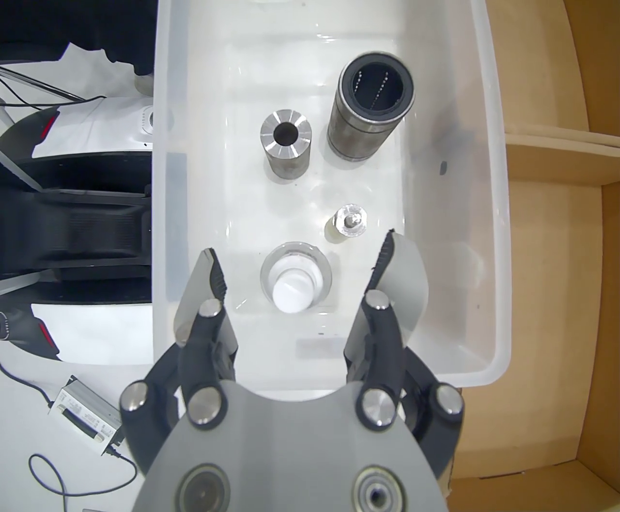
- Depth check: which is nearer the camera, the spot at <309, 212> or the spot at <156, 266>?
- the spot at <156, 266>
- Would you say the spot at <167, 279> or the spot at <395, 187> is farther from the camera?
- the spot at <395, 187>
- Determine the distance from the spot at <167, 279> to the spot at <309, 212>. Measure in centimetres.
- 13.2 centimetres
